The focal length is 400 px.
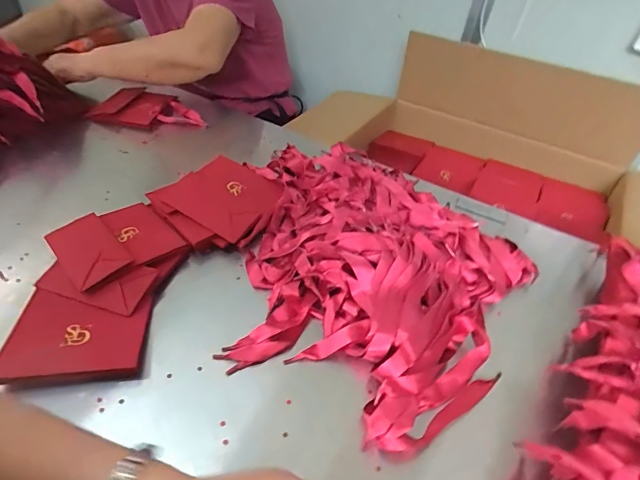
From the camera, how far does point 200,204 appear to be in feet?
1.936

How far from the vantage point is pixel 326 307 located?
51.0cm

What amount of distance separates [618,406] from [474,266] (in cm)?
22.8

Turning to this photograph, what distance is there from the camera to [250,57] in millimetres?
1045

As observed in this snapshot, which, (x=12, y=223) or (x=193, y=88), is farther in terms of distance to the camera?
(x=193, y=88)

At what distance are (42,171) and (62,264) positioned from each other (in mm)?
329

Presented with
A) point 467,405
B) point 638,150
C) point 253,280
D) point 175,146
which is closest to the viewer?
point 467,405

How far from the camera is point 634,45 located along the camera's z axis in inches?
36.44

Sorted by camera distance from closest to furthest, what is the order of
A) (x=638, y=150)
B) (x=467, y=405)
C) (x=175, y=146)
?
(x=467, y=405) → (x=175, y=146) → (x=638, y=150)

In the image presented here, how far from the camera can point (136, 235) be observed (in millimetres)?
569

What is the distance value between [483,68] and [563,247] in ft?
1.976

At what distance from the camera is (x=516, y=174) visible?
1.038m

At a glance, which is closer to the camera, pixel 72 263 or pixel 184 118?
pixel 72 263

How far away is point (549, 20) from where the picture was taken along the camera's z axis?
0.965m

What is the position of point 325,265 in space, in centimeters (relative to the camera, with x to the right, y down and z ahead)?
(0.8, 3.4, 53.9)

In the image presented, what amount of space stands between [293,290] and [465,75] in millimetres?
866

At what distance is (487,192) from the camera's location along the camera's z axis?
3.086 feet

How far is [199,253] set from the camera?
0.582 metres

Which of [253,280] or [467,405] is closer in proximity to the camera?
[467,405]

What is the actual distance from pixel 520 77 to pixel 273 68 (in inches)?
25.79

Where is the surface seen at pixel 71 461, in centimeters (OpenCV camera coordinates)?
(-16.7, 14.9, 27.0)

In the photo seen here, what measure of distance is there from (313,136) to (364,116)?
0.506ft

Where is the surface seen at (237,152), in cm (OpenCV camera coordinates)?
(-19.0, -20.1, 93.2)
